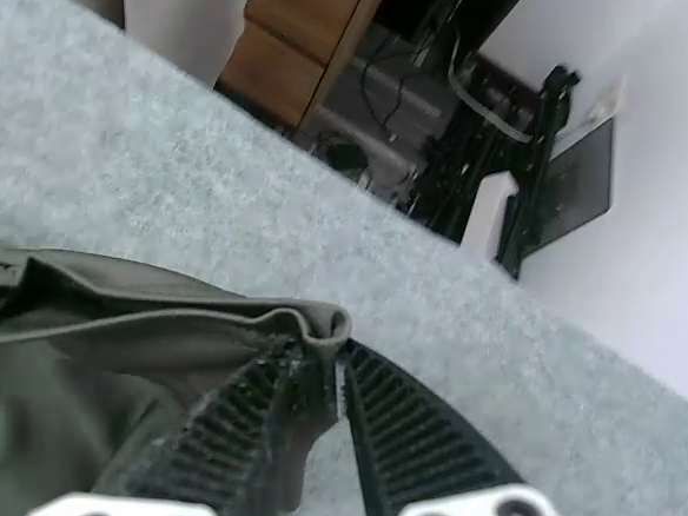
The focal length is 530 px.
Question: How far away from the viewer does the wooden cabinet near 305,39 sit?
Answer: approximately 35.5 inches

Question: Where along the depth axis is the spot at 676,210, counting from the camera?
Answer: approximately 28.3 inches

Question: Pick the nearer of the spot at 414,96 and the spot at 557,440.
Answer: the spot at 557,440

